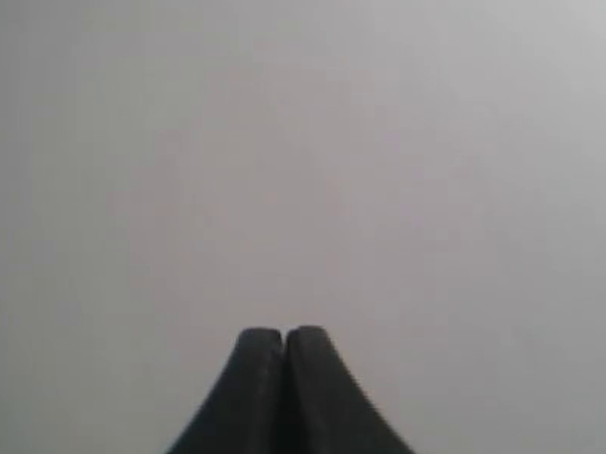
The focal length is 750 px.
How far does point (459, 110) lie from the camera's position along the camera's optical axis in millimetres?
685

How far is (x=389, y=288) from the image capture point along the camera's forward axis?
68.0 cm

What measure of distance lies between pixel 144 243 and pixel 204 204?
0.217 feet

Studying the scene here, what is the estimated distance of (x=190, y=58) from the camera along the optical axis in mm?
703

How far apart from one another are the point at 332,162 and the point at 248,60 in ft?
0.41

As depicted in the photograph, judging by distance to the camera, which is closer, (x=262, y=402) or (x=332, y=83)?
(x=262, y=402)

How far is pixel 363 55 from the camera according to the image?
0.69 meters

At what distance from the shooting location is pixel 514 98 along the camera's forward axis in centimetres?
68.2

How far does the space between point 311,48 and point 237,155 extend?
12.2 cm

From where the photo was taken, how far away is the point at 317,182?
0.69m

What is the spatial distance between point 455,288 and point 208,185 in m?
0.24

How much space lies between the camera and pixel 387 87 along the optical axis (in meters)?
0.69

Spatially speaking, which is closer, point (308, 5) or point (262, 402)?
point (262, 402)

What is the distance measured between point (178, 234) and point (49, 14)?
25.1 cm

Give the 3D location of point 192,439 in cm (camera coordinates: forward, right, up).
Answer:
(8.9, -1.3, -2.5)

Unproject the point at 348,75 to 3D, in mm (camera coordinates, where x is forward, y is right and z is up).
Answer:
(693, 42, 141)

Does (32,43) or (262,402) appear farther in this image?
(32,43)

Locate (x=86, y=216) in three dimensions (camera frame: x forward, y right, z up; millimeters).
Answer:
(698, -202, 10)

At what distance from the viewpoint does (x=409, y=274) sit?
679 millimetres

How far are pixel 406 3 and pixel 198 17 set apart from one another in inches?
7.73

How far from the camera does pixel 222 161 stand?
695 millimetres
